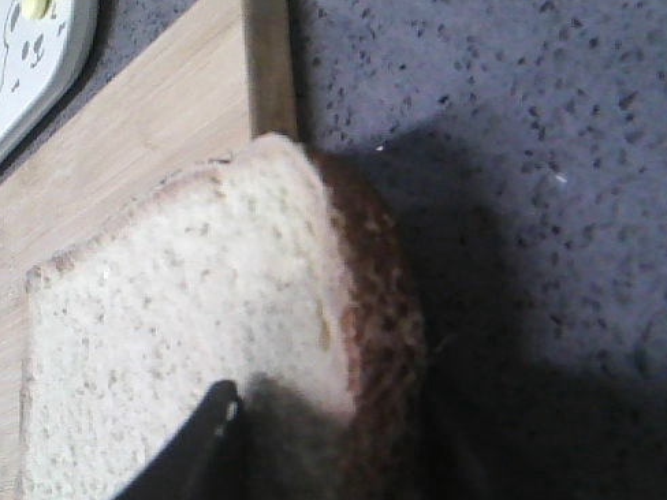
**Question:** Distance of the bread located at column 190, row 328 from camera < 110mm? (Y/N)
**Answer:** N.

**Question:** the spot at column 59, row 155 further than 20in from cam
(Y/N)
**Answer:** N.

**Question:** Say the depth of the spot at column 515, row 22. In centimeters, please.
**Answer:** 13.7cm.

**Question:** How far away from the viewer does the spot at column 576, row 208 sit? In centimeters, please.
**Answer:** 12.0cm.

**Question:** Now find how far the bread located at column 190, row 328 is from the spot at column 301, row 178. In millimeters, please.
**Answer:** 45mm.

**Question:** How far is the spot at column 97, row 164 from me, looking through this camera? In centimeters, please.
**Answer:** 22.9cm.

